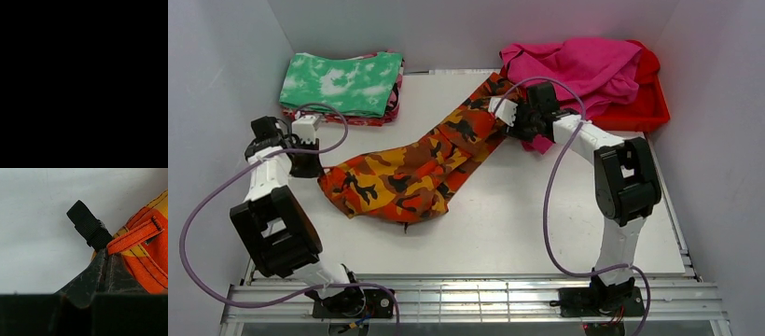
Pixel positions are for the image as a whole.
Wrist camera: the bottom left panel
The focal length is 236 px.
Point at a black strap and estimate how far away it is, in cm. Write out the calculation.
Position in the image: (89, 225)
Endpoints: (79, 233), (97, 219)
Size in pixels = √((97 - 79)² + (233 - 219)²) = 23 px
Actual size ≈ 1.4 cm
Distance = focal length · actual size / size in pixels = 236 · 1.4 / 23 = 14.4 cm
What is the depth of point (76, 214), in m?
0.154
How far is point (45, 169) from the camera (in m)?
0.207
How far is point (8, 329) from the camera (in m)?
0.031
